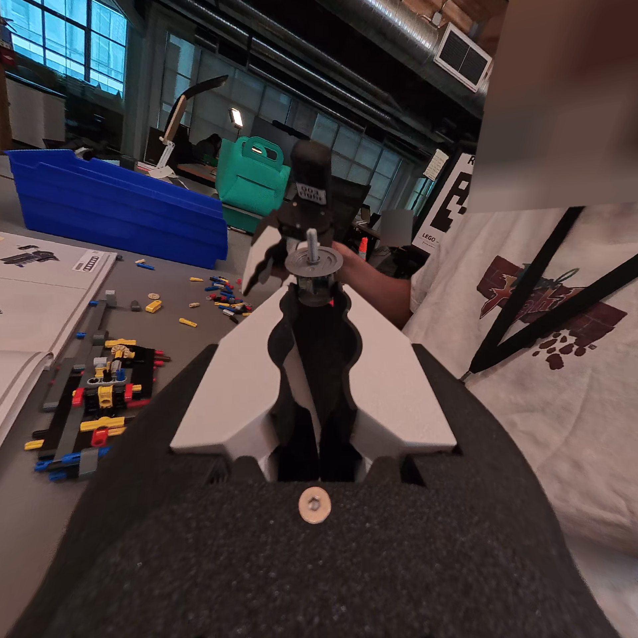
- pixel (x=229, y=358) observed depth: 0.09 m
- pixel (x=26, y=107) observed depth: 3.47 m
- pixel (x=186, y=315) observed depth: 0.36 m
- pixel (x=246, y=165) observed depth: 1.22 m
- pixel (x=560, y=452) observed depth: 0.24 m
